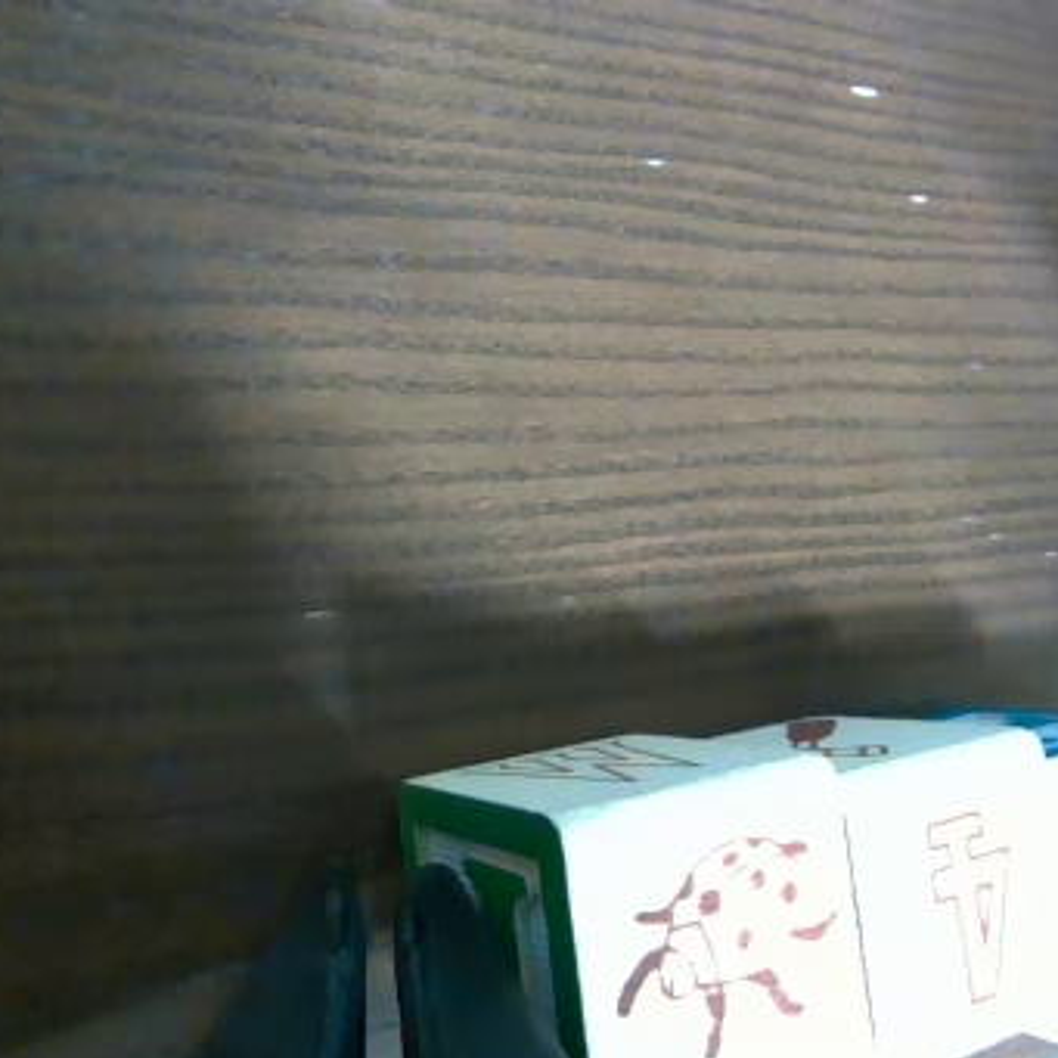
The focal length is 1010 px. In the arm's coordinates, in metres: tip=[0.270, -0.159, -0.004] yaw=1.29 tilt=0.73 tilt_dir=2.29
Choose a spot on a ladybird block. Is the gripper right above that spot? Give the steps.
Ladybird block: pixel (702, 929)
Where the gripper would land: (353, 908)
Gap right in the picture ≈ 0.017 m
Gap up in the picture ≈ 0.002 m
Picture right, in the arm's axes = (cos(yaw), sin(yaw)) = (cos(1.29), sin(1.29)) = (0.277, 0.961)
Picture up, in the arm's axes = (-sin(yaw), cos(yaw)) = (-0.961, 0.277)
Move = gap right × picture right + gap up × picture up = 0.017 × (0.277, 0.961) + 0.002 × (-0.961, 0.277) = (0.003, 0.017) m
Target = tip + move = (0.270, -0.159) + (0.003, 0.017) = (0.273, -0.142) m
Length of the move = √(0.003² + 0.017²) = 0.017 m
Lined up (within 0.02 m)? 0.017 < 0.02, so yes
